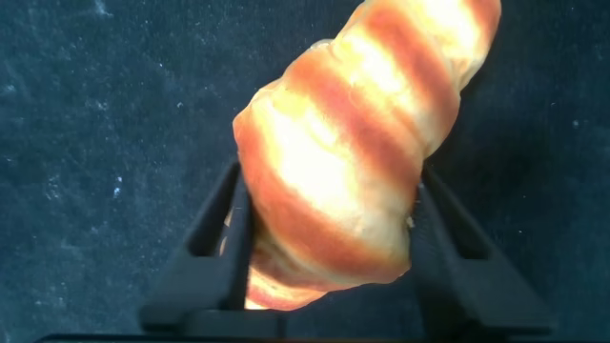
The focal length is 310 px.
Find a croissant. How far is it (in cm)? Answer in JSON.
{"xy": [362, 143], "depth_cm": 9.7}
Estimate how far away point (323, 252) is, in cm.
10.1
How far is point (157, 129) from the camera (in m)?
0.135
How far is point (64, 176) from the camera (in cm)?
14.4
